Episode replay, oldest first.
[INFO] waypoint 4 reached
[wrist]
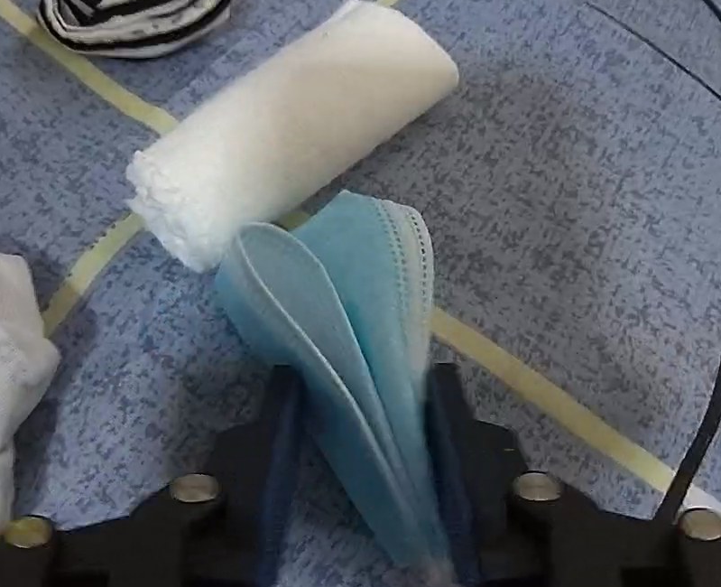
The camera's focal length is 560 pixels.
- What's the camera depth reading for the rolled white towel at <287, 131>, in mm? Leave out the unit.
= 139
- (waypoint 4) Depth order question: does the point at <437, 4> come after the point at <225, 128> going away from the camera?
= yes
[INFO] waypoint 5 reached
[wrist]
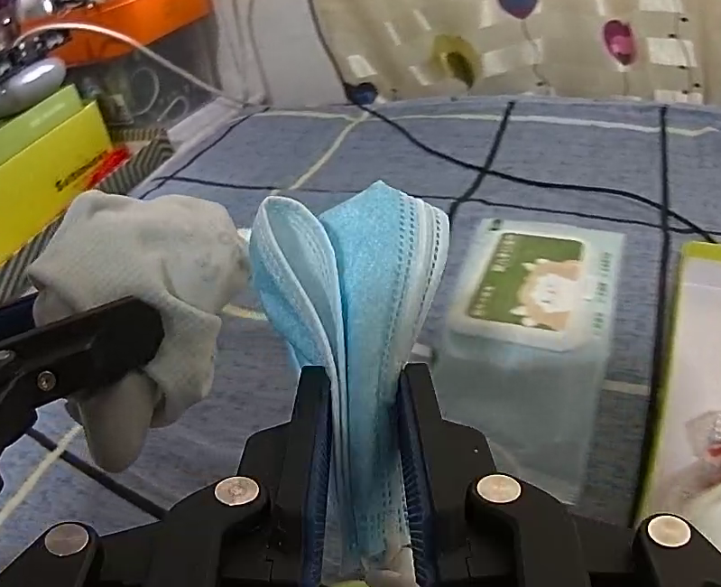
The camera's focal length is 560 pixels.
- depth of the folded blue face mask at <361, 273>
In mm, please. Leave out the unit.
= 117
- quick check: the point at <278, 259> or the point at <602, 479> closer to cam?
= point at <278, 259>
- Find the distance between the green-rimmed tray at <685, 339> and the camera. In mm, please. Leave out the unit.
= 291
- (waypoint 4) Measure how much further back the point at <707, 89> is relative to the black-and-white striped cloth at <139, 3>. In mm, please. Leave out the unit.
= 48
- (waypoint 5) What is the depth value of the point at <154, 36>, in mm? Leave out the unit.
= 644
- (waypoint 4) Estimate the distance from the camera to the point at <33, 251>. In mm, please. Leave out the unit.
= 136
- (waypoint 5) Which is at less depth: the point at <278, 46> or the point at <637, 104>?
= point at <637, 104>
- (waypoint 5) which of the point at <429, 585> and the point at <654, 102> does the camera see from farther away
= point at <654, 102>
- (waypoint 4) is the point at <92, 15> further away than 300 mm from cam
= no
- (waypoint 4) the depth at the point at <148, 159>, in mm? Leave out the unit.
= 130
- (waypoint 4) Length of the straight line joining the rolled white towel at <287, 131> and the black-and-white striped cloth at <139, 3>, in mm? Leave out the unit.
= 70
